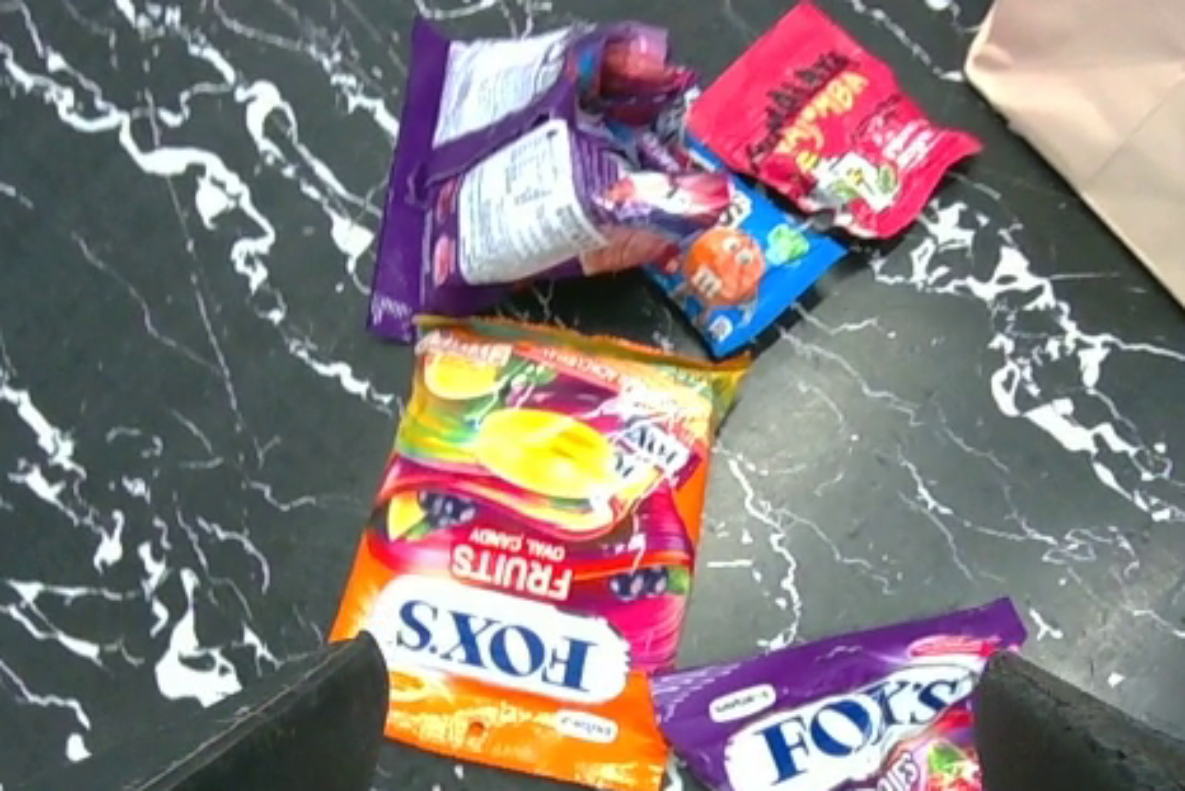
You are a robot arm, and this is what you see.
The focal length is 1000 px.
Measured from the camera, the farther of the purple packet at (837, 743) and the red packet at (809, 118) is the red packet.
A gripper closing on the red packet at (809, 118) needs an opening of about 10.3 cm.
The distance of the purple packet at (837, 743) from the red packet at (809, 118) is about 26.0 cm.
